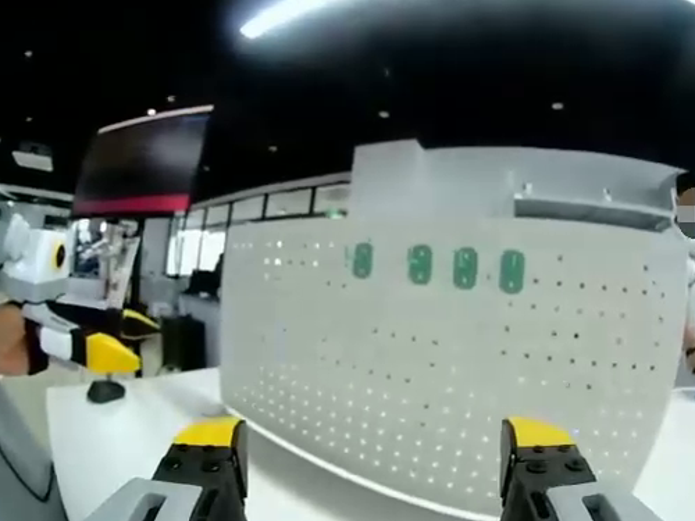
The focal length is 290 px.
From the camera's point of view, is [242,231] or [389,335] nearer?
[389,335]

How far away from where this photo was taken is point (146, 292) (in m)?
4.077

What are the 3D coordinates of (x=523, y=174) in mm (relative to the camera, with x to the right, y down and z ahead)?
(1640, -861, 2359)

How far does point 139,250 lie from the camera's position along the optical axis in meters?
0.851

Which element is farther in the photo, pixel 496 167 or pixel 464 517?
pixel 496 167

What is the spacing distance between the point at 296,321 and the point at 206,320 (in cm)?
244.2

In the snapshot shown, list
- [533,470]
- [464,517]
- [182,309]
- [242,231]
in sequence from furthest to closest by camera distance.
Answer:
1. [182,309]
2. [242,231]
3. [464,517]
4. [533,470]

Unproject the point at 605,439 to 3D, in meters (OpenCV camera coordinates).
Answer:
(0.271, 0.185, 0.175)

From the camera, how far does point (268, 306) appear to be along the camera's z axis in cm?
46.3

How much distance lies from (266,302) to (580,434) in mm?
477

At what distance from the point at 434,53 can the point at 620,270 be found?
87.48 inches

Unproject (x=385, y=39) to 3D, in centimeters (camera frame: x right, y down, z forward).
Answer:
(23.2, -163.3, 170.2)

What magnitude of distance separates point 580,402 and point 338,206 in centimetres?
392.8

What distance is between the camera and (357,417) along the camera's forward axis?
0.349 m

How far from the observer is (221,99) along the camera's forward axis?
2536 millimetres

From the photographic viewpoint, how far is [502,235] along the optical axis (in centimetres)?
27.8

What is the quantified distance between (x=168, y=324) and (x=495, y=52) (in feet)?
11.560

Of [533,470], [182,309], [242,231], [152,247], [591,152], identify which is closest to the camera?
[533,470]

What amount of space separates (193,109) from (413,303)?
87.5cm

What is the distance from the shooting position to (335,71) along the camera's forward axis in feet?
7.000

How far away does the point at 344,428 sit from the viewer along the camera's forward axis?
35.9 centimetres

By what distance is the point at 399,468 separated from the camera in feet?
1.002

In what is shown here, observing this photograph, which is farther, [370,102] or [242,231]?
[370,102]
